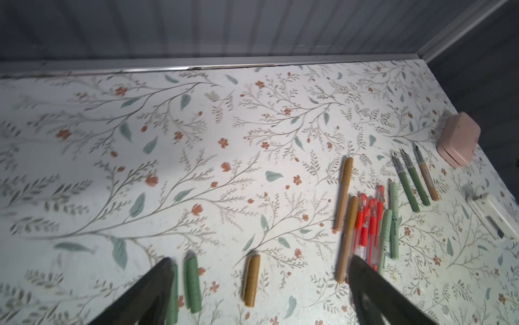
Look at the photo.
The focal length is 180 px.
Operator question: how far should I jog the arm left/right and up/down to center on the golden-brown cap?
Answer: left: 1.0 cm, then down: 15.2 cm
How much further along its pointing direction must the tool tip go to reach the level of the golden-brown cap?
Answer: 8.6 cm
